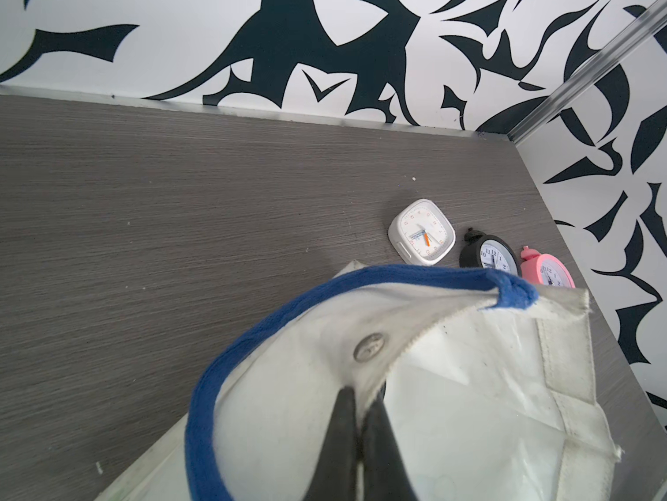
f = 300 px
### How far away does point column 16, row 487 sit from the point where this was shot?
about 24.8 cm

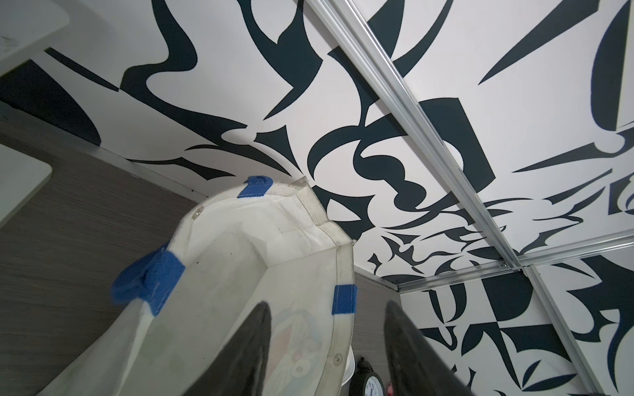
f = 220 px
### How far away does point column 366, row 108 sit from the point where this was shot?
about 33.4 cm

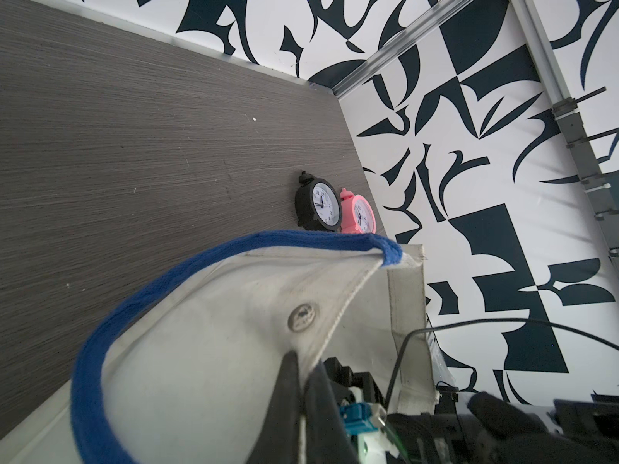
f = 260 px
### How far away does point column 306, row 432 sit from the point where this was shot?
about 6.9 cm

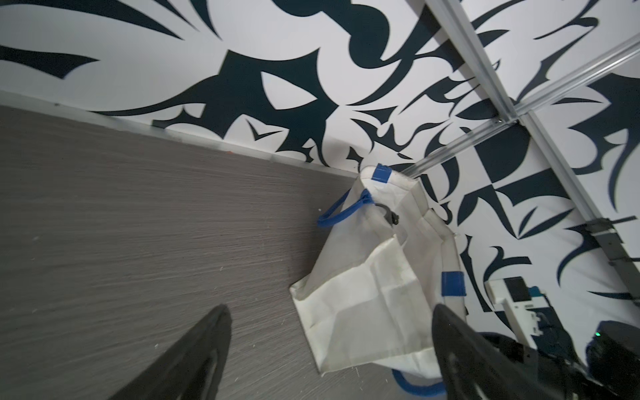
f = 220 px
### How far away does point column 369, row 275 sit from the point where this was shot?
about 30.1 cm

